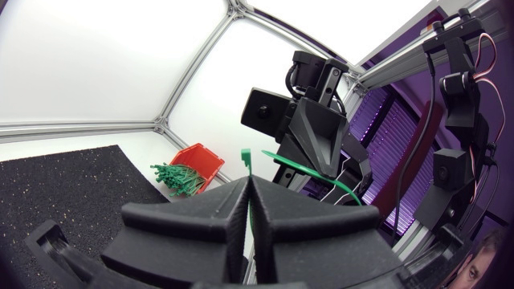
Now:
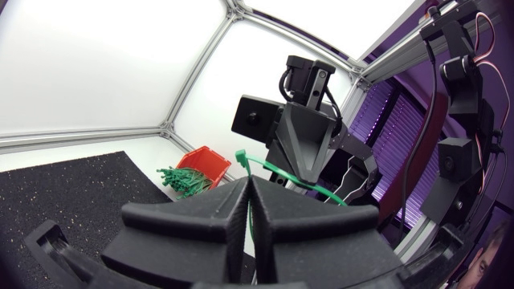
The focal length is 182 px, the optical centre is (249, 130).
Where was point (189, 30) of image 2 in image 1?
[190, 26]
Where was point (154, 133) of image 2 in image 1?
[148, 128]
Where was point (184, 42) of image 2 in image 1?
[183, 38]
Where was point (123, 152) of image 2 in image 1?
[117, 146]
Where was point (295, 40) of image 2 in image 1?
[293, 41]
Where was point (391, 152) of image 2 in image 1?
[383, 158]
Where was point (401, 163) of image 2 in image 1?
[392, 169]
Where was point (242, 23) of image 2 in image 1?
[242, 22]
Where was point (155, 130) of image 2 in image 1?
[149, 125]
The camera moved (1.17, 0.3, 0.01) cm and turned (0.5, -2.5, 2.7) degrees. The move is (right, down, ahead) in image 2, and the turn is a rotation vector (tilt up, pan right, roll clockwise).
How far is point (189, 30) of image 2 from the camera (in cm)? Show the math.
In image 1: (190, 26)
Lens distortion: too large to triangulate
Estimated depth ≈ 68.6 cm
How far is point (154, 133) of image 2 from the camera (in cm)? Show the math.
In image 1: (148, 128)
Lens distortion: too large to triangulate
Estimated depth ≈ 83.3 cm
